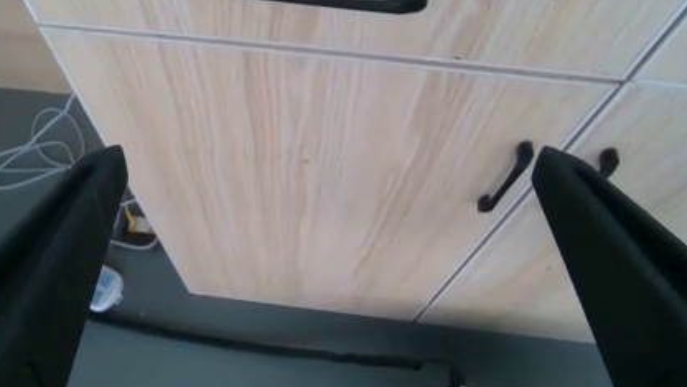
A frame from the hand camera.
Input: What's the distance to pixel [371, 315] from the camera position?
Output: 114.9 centimetres.
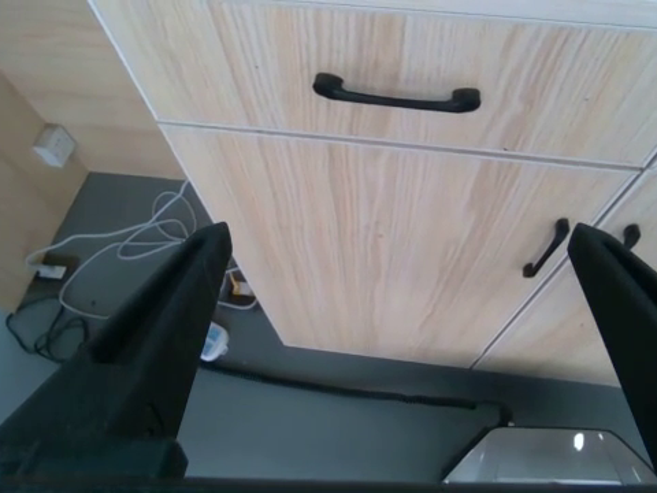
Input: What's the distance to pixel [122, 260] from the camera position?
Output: 132.5 centimetres.
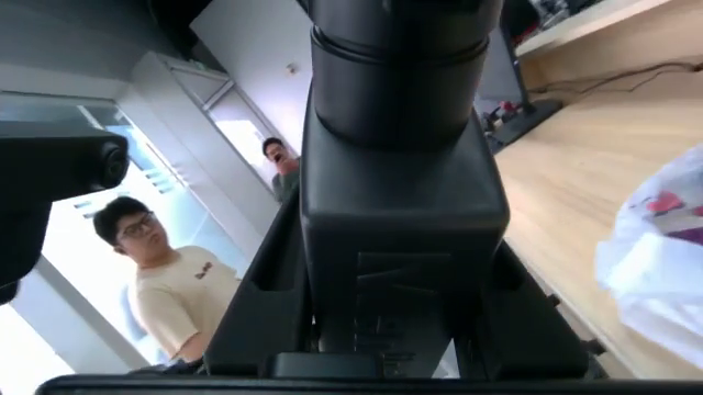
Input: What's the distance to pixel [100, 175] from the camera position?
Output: 18.7 centimetres.
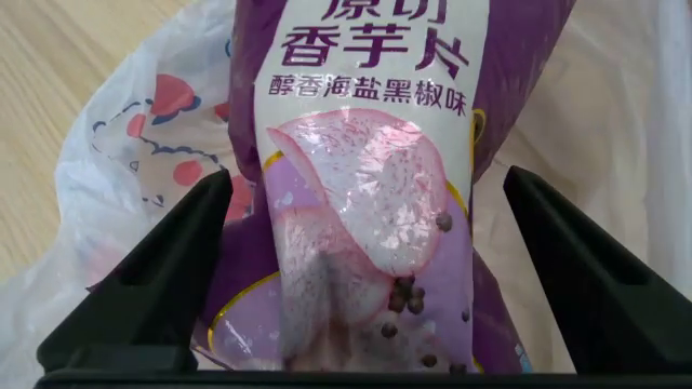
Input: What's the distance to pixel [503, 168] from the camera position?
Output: 20.6 centimetres.
